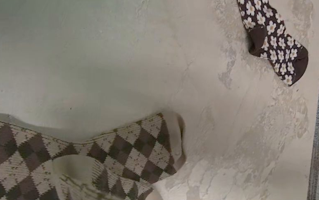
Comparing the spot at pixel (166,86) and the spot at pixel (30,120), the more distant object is the spot at pixel (166,86).
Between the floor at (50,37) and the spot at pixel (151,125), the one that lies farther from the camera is the spot at pixel (151,125).
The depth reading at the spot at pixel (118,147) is 321 mm.
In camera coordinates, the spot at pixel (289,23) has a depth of 505 mm.
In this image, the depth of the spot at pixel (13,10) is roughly 277 mm.
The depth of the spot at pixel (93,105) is 309 mm.
